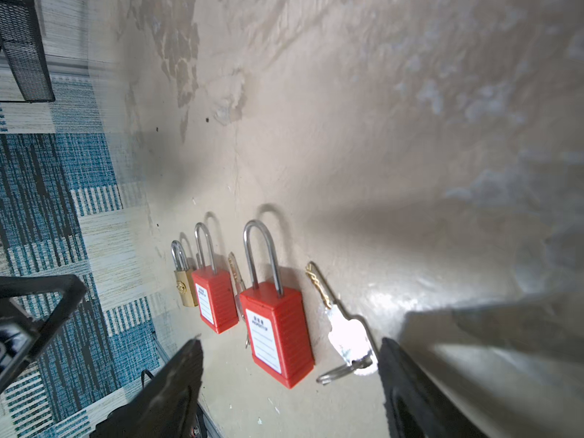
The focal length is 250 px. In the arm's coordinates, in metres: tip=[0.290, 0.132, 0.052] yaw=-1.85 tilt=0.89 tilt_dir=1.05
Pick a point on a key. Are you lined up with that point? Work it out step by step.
Key: at (349, 338)
Where the gripper would land if lowered vertically: (346, 315)
Error right in the picture ≈ 0.002 m
Error up in the picture ≈ -0.011 m
Picture right, in the arm's axes = (cos(yaw), sin(yaw)) = (cos(-1.85), sin(-1.85)) = (-0.276, -0.961)
Picture up, in the arm's axes = (-sin(yaw), cos(yaw)) = (0.961, -0.276)
Move = error right × picture right + error up × picture up = 0.002 × (-0.276, -0.961) + (-0.011) × (0.961, -0.276) = (-0.011, 0.001) m
Goal = tip + move = (0.290, 0.132) + (-0.011, 0.001) = (0.279, 0.133) m
Length of the move = √((-0.011)² + 0.001²) = 0.011 m
Lined up (within 0.02 m)? 0.011 < 0.02, so yes
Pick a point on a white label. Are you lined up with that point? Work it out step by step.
White label: at (203, 297)
Where the gripper would land if lowered vertically: (346, 315)
Error right in the picture ≈ -0.134 m
Error up in the picture ≈ -0.049 m (as if seen from straight overhead; perspective puts the point's pixel above the landing spot)
Picture right, in the arm's axes = (cos(yaw), sin(yaw)) = (cos(-1.85), sin(-1.85)) = (-0.276, -0.961)
Picture up, in the arm's axes = (-sin(yaw), cos(yaw)) = (0.961, -0.276)
Move = error right × picture right + error up × picture up = -0.134 × (-0.276, -0.961) + (-0.049) × (0.961, -0.276) = (-0.010, 0.142) m
Goal = tip + move = (0.290, 0.132) + (-0.010, 0.142) = (0.280, 0.274) m
Length of the move = √((-0.010)² + 0.142²) = 0.142 m
Lined up (within 0.02 m)? 0.142 ≥ 0.02, so no
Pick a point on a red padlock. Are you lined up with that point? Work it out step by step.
Red padlock: at (271, 303)
Where the gripper would land if lowered vertically: (346, 315)
Error right in the picture ≈ -0.036 m
Error up in the picture ≈ -0.004 m
Picture right, in the arm's axes = (cos(yaw), sin(yaw)) = (cos(-1.85), sin(-1.85)) = (-0.276, -0.961)
Picture up, in the arm's axes = (-sin(yaw), cos(yaw)) = (0.961, -0.276)
Move = error right × picture right + error up × picture up = -0.036 × (-0.276, -0.961) + (-0.004) × (0.961, -0.276) = (0.006, 0.036) m
Goal = tip + move = (0.290, 0.132) + (0.006, 0.036) = (0.296, 0.168) m
Length of the move = √(0.006² + 0.036²) = 0.036 m
Lined up (within 0.02 m)? 0.036 ≥ 0.02, so no
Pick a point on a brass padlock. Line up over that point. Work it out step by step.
Brass padlock: at (183, 272)
Where the gripper would land if lowered vertically: (346, 315)
Error right in the picture ≈ -0.204 m
Error up in the picture ≈ -0.057 m (as if seen from straight overhead; perspective puts the point's pixel above the landing spot)
Picture right, in the arm's axes = (cos(yaw), sin(yaw)) = (cos(-1.85), sin(-1.85)) = (-0.276, -0.961)
Picture up, in the arm's axes = (-sin(yaw), cos(yaw)) = (0.961, -0.276)
Move = error right × picture right + error up × picture up = -0.204 × (-0.276, -0.961) + (-0.057) × (0.961, -0.276) = (0.002, 0.212) m
Goal = tip + move = (0.290, 0.132) + (0.002, 0.212) = (0.292, 0.344) m
Length of the move = √(0.002² + 0.212²) = 0.212 m
Lined up before moving (within 0.02 m)? 0.212 ≥ 0.02, so no
